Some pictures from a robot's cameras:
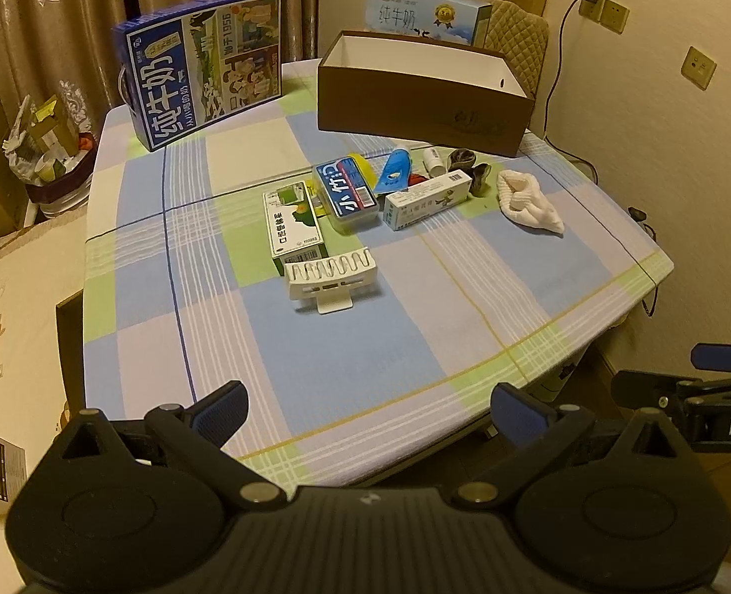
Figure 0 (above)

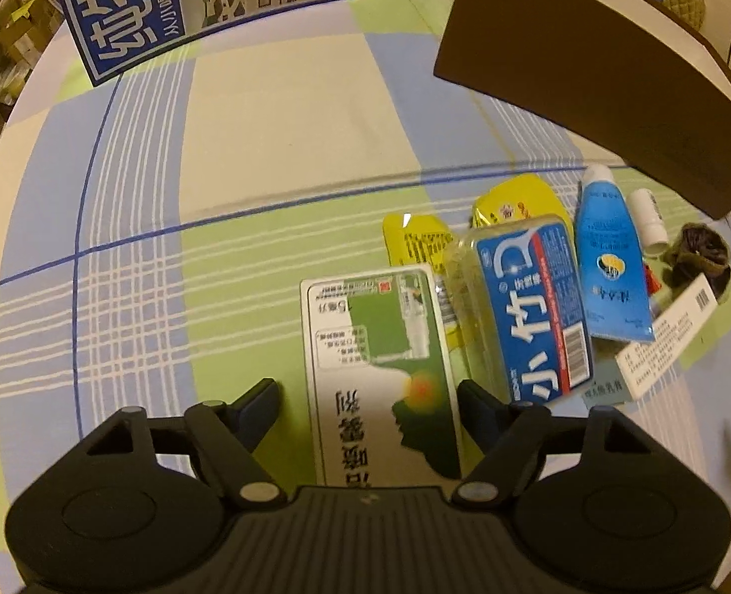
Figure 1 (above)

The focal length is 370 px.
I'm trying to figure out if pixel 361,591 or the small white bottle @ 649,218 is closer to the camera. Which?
Pixel 361,591.
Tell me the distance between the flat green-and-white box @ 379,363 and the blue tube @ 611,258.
15.9 centimetres.
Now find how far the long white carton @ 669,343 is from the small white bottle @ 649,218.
11.1 centimetres.
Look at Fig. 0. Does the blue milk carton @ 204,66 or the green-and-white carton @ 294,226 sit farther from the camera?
The blue milk carton.
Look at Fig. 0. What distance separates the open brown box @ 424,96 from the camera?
51.0 centimetres.
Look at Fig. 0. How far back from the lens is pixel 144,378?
31.4 centimetres.
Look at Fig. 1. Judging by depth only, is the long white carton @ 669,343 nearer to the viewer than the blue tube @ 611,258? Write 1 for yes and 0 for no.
1
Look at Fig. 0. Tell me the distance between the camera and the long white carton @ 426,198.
43.8 centimetres.
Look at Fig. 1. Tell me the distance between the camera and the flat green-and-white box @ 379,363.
14.4 centimetres.
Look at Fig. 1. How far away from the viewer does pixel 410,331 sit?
14.8 centimetres.
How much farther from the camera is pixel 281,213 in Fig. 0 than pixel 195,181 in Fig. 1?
20.8 centimetres.
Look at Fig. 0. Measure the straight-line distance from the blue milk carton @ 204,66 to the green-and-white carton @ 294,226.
37.4 centimetres.
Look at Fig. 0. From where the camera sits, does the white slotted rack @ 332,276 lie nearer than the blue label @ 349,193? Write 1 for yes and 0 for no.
1
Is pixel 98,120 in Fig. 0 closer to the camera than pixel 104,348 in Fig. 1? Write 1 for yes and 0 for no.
0
